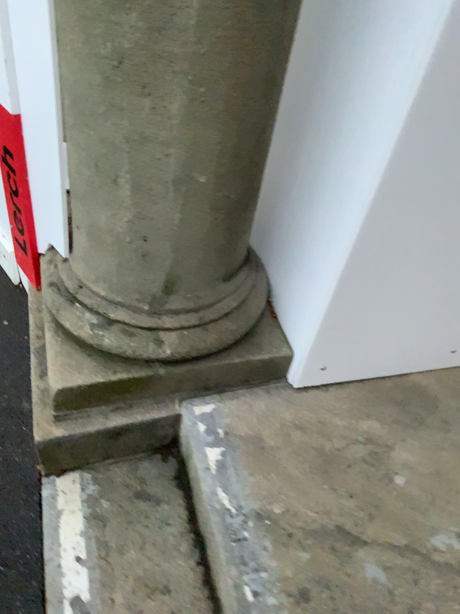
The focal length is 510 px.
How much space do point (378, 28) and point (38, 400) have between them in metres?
1.00

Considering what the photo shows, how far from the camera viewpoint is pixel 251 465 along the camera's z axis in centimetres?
113

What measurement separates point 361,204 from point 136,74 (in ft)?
1.47

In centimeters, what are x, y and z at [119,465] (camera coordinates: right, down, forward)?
(-27, 40, 124)

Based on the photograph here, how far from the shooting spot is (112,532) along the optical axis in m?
1.13

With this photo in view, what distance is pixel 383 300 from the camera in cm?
110

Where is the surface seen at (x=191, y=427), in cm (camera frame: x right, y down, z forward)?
(-9, 29, 117)

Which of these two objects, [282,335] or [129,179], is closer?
[129,179]

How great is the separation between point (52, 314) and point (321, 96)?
75cm

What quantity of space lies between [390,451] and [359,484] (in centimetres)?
13

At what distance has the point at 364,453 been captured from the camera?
118 centimetres

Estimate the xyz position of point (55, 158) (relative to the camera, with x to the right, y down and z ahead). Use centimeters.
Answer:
(-36, -29, 104)

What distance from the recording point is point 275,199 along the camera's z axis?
1.27 m

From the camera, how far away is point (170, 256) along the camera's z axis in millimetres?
1014

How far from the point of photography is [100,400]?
1175mm

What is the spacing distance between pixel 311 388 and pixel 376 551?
0.40m

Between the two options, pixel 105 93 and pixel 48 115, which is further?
pixel 48 115

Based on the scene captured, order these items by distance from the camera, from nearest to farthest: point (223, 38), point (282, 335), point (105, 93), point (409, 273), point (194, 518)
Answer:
point (223, 38) < point (105, 93) < point (409, 273) < point (194, 518) < point (282, 335)

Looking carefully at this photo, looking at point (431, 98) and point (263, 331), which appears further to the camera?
point (263, 331)

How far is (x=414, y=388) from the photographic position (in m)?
1.34

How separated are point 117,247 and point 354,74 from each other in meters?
0.55

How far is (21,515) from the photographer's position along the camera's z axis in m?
1.18

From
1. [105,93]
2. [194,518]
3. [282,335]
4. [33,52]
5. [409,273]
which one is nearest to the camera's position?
[105,93]
